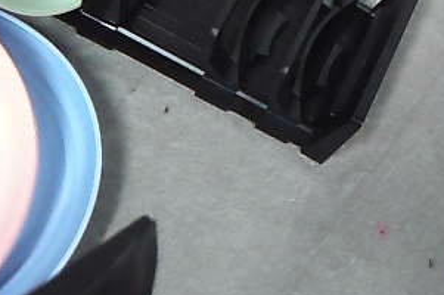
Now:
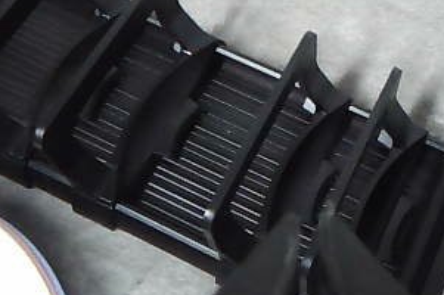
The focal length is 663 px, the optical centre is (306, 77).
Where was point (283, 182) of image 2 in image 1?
[250, 23]
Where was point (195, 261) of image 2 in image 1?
[181, 77]
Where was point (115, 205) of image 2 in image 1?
[118, 27]
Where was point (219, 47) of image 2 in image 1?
out of view
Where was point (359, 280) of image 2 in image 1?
on the gripper
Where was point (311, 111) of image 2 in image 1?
out of view
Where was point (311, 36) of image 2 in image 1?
out of view
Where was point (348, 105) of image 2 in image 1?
out of view
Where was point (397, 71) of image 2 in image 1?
out of view
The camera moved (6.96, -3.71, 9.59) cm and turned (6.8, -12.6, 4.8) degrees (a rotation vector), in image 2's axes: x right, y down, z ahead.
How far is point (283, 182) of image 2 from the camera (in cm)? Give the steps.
In image 1: (250, 23)
Lens distortion: small
Corrected for the turn = (250, 23) rotated by (-6.8, 12.6, -4.8) degrees = (395, 101)
Disparity in x = 395 - 283 = 112 px
Pixels from centre = 395 - 306 = 89 px
Depth = (focal length * move right - pixels from centre * move ahead) / disparity = (663 * 6.96 - 89 * 9.59) / 112 = (4614.48 - 853.51) / 112 = 3760.97 / 112 = 33.6 cm
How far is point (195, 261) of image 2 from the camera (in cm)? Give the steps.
In image 1: (181, 77)
Lens distortion: small
Corrected for the turn = (181, 77) rotated by (-6.8, 12.6, -4.8) degrees = (332, 160)
Disparity in x = 332 - 195 = 137 px
Pixels from centre = 332 - 306 = 26 px
Depth = (focal length * move right - pixels from centre * move ahead) / disparity = (663 * 6.96 - 26 * 9.59) / 137 = (4614.48 - 249.34) / 137 = 4365.14 / 137 = 31.9 cm
